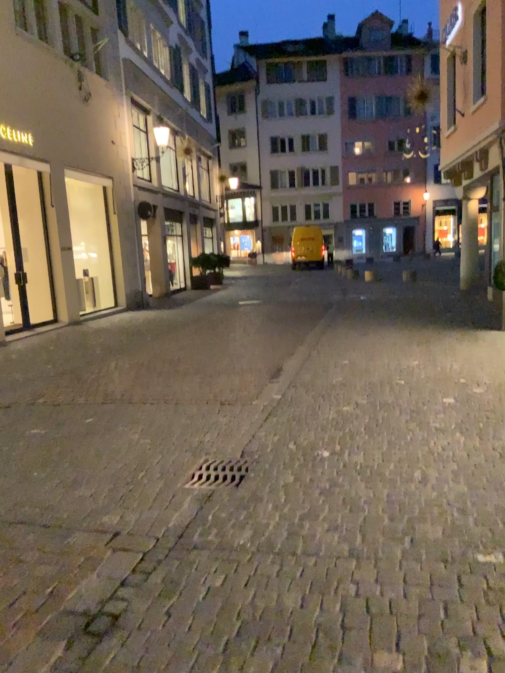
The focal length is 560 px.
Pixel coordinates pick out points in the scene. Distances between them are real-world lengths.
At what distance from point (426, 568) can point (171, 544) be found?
1.18 m

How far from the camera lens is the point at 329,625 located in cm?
203

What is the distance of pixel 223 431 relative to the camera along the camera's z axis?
4422 mm

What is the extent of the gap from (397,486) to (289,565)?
0.98 meters

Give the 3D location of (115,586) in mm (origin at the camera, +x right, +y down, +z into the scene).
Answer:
(-580, 1101, 2383)

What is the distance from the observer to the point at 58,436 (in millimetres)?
4391

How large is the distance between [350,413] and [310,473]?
50.2 inches

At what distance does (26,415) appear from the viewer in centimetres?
500

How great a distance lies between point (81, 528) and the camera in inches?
115

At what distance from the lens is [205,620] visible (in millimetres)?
2107

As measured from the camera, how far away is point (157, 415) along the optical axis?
4.88 m

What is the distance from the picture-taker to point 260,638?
1.98m

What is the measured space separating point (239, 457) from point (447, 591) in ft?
6.11

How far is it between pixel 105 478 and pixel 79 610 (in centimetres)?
134

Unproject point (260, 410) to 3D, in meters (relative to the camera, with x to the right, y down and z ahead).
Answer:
(0.08, 0.71, 4.91)

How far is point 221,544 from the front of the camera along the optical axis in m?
2.67

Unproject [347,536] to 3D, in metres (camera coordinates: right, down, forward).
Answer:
(0.45, 0.98, 2.64)
